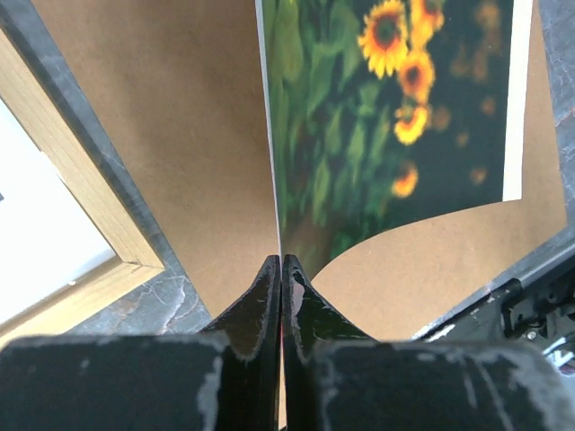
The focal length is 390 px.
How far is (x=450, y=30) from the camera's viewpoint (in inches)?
9.66

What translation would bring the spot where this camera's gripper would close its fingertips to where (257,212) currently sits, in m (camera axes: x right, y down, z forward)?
(-0.016, -0.021, 0.081)

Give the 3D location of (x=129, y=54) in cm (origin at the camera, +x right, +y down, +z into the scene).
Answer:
(-7.7, -7.9, 18.8)

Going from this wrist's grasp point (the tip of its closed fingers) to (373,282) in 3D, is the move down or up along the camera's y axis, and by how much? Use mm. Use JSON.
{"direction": "down", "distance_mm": 28}

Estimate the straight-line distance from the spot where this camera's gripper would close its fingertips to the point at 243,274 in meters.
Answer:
0.09

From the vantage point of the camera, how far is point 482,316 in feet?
1.08

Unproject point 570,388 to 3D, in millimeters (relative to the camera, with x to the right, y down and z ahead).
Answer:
(297, 182, 403)

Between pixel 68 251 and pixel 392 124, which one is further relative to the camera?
pixel 392 124

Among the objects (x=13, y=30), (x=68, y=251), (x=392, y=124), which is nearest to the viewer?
(x=13, y=30)

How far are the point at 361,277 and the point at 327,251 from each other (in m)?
0.05

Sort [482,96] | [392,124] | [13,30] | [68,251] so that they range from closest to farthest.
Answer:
1. [13,30]
2. [68,251]
3. [392,124]
4. [482,96]

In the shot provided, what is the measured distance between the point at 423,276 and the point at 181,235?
18.1 cm

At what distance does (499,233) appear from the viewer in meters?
0.31

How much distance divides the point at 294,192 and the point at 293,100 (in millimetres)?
42

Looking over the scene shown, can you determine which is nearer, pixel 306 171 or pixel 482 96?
pixel 306 171

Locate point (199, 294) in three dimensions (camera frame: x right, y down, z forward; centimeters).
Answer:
(-5.2, 4.6, 22.7)

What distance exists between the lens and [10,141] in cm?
17.8

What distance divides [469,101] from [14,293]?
0.967ft

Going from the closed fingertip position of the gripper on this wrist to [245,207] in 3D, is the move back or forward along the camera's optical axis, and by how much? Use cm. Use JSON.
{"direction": "forward", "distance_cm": 7.8}

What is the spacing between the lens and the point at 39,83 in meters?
0.17

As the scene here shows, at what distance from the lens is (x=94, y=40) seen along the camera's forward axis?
0.596ft

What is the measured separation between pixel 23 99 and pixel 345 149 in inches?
6.34

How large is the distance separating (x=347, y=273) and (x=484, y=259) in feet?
0.42

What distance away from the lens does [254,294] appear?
0.338 ft

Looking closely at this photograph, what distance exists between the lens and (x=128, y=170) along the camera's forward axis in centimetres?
19.8

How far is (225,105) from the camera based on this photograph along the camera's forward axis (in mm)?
210

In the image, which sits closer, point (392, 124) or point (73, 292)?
point (73, 292)
